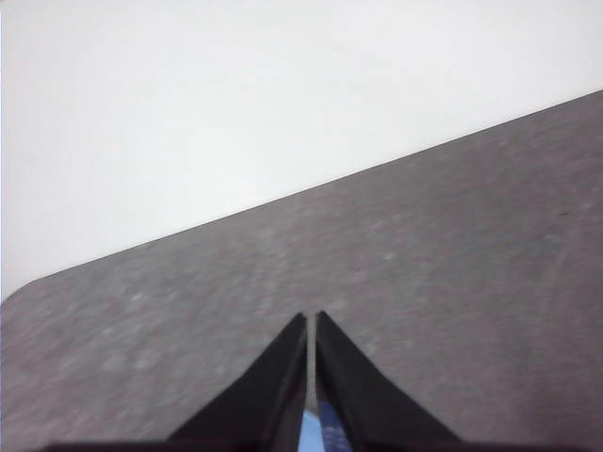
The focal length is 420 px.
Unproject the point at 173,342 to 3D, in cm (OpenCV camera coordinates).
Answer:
(-16.7, 14.5, 52.5)

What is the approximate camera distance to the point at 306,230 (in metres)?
0.638

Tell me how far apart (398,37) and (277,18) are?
0.588ft

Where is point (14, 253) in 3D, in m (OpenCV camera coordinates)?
(-0.613, 0.061, 0.888)

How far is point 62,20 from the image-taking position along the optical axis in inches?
25.64

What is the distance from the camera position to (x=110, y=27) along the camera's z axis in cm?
65.2

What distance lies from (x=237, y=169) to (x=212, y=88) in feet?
0.470

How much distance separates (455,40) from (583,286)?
1.361ft

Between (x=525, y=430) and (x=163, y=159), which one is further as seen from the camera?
(x=163, y=159)

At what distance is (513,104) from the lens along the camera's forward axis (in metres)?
0.661

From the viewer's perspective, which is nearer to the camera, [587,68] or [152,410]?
[152,410]

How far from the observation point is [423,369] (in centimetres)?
35.3

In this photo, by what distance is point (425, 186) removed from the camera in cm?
61.0

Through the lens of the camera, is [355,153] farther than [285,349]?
Yes

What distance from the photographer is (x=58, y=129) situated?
2.443 feet

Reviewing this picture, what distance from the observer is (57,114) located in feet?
2.395

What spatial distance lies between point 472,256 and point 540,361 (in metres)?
0.144

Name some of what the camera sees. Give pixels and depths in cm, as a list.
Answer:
- blue plate [312, 434]: 33.1 cm
